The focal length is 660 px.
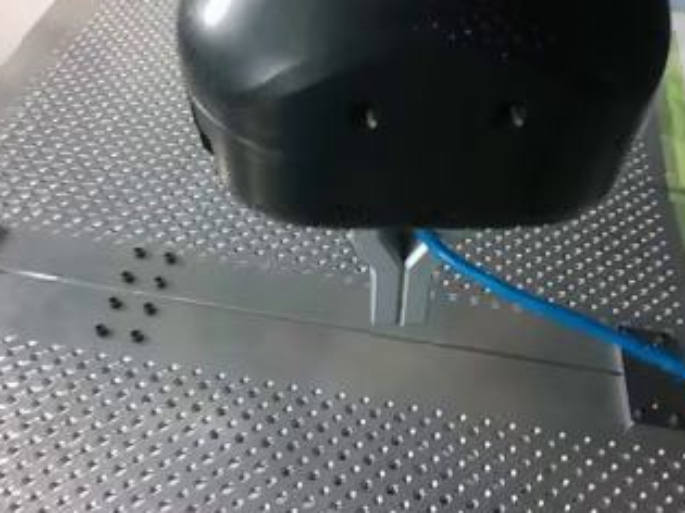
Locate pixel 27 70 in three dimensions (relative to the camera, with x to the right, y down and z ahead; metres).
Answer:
(-0.372, -0.219, 0.796)

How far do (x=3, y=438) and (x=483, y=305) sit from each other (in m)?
0.412

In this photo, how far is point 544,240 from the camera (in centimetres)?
67.3

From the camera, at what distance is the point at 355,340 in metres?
0.575

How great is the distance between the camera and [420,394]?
54.3 cm

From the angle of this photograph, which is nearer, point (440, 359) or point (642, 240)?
point (440, 359)

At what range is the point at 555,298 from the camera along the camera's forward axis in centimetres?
62.0

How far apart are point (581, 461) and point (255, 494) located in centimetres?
25.4

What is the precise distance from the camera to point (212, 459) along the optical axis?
49.6cm

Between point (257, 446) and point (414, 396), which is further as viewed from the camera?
point (414, 396)

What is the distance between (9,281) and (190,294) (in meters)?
0.158

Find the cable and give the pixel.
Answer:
(579, 322)

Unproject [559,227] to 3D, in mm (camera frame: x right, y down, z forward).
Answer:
(226, -30, 687)

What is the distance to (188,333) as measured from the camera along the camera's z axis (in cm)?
56.7

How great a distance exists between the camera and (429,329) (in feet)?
1.929

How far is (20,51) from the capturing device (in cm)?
82.1

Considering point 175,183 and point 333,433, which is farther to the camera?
point 175,183

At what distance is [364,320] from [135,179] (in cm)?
28.8
